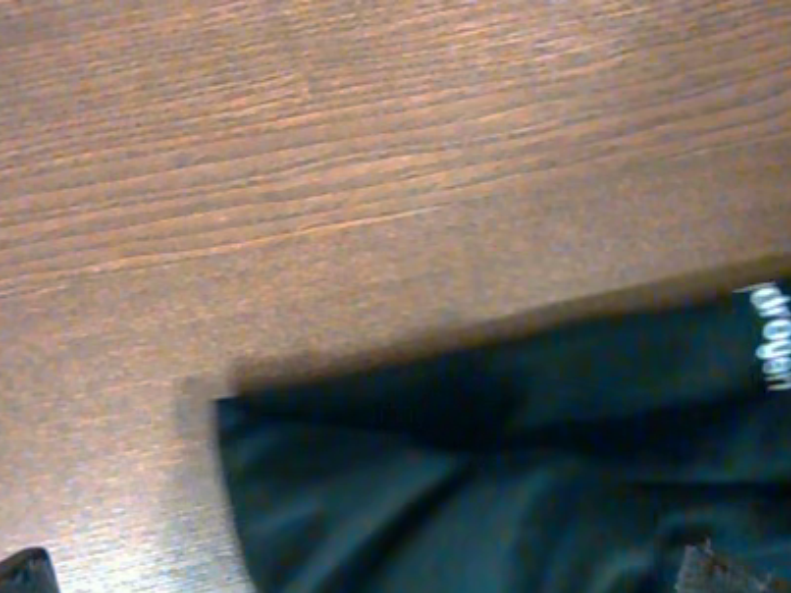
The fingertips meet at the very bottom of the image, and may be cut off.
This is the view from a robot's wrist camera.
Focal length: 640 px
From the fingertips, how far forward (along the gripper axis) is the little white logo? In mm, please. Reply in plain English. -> The along-axis distance from the fingertips to the little white logo works out to 169 mm.
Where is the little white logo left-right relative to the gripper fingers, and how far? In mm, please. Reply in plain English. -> The lateral offset of the little white logo from the gripper fingertips is 170 mm right.
